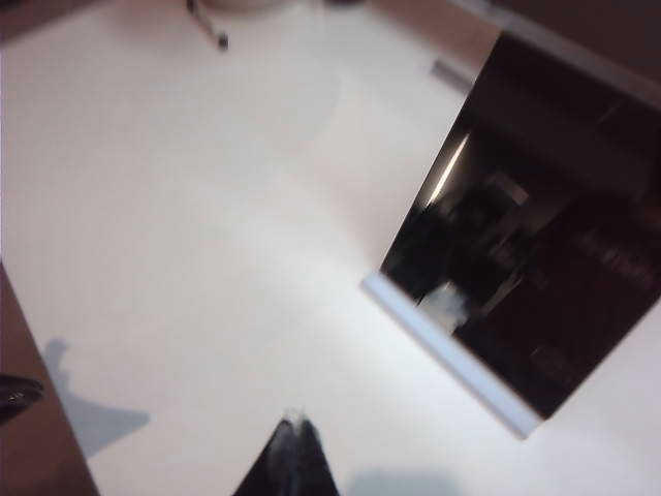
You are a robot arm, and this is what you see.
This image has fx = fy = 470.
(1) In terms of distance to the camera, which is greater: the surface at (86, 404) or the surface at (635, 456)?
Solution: surface at (86, 404)
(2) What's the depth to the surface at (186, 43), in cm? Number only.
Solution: 72.3
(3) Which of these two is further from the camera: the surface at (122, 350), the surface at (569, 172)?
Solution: surface at (122, 350)
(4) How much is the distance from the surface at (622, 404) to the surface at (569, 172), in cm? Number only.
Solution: 19.6
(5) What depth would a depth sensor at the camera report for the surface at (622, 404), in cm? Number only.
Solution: 37.8
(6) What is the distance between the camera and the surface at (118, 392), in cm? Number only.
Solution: 42.1
